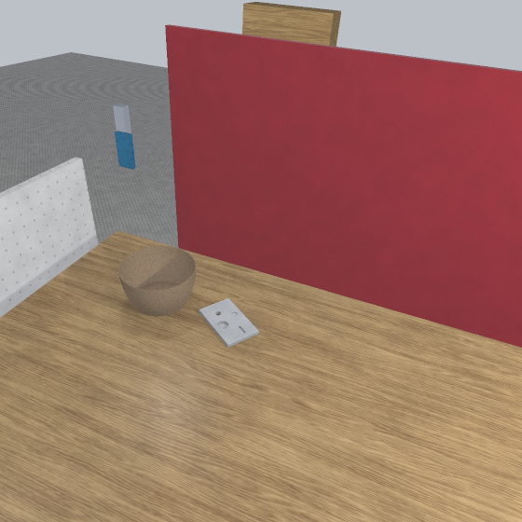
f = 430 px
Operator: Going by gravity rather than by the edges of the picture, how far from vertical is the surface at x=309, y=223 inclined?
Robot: Around 0 deg.
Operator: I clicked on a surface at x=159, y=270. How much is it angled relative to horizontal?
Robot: Around 71 deg.
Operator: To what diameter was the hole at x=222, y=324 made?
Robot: Around 2.4 cm.
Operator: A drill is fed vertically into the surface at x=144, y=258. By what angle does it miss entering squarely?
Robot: Around 83 deg.
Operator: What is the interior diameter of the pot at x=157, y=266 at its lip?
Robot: Around 15.5 cm.
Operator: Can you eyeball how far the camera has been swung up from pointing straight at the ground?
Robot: Around 55 deg.
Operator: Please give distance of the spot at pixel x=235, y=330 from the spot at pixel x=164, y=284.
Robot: Around 22.0 cm.
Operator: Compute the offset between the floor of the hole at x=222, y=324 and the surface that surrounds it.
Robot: Around 0.7 cm.
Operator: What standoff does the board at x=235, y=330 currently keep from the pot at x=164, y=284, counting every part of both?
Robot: Around 3.3 cm.
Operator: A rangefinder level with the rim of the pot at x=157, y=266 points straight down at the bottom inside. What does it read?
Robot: Around 8.4 cm.
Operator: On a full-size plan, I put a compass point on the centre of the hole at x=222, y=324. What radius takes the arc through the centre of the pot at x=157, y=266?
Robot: Around 16.4 cm.
